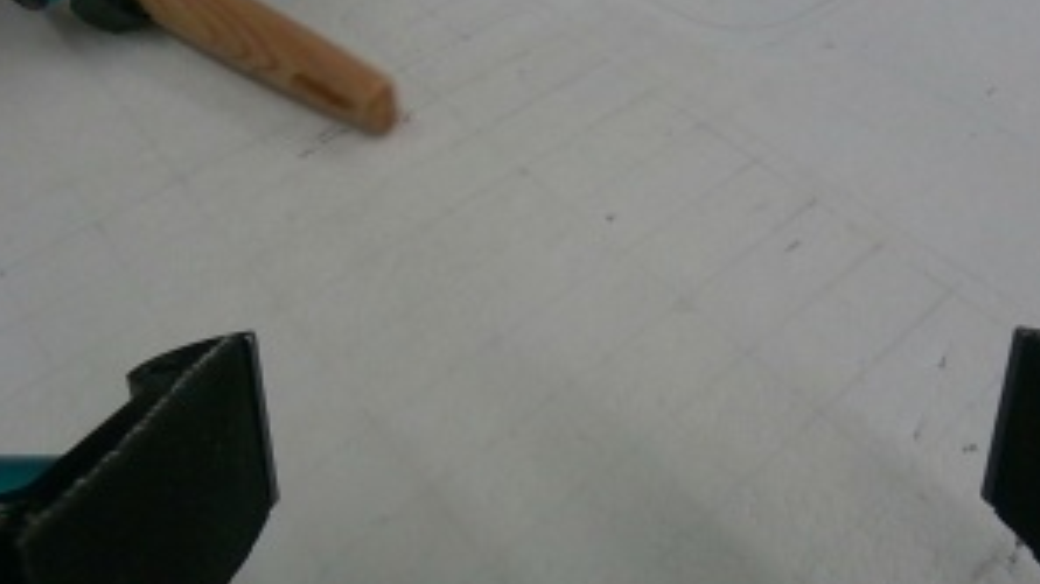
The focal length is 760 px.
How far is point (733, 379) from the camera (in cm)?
15.9
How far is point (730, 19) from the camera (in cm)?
23.8
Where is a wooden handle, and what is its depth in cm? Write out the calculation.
Pixel: (194, 5)
Edge pixels: (229, 64), (259, 5)
Apparent size = sqrt((259 - 229)**2 + (64 - 5)**2) = 66 px
True size ~ 1.9 cm
Distance = focal length * true size / apparent size = 760 * 1.9 / 66 = 21.9 cm
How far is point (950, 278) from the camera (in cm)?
17.2
